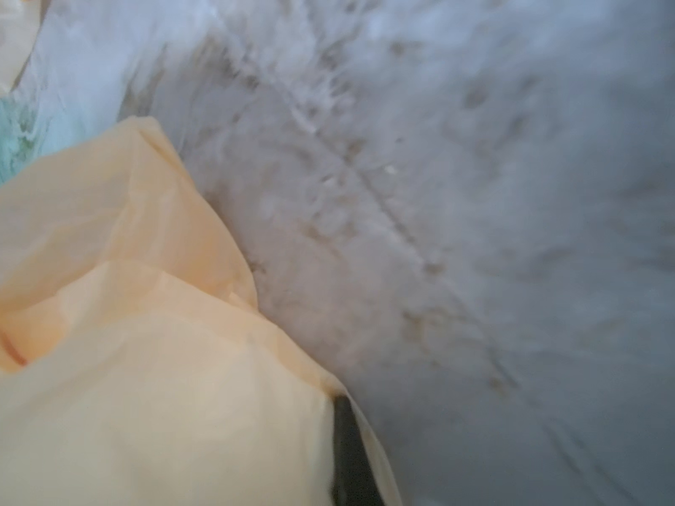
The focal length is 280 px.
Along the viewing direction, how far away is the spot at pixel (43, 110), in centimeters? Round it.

18 centimeters

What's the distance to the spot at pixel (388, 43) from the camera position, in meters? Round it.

0.07 meters

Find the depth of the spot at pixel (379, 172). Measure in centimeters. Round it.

8 centimeters

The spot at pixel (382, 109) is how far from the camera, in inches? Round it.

3 inches

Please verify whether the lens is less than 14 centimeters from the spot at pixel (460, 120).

yep

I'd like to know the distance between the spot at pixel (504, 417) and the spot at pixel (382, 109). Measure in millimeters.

78 millimeters

